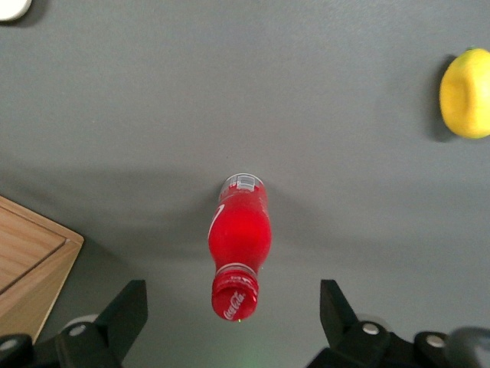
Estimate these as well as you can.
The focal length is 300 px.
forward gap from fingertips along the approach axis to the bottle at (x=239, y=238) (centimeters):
5
